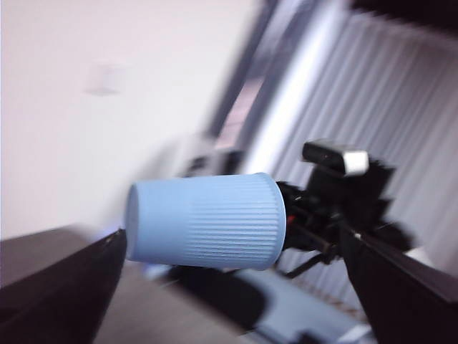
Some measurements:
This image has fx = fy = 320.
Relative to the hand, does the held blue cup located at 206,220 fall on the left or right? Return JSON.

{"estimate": "left"}

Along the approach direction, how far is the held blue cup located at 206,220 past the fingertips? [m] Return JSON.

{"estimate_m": 0.097}

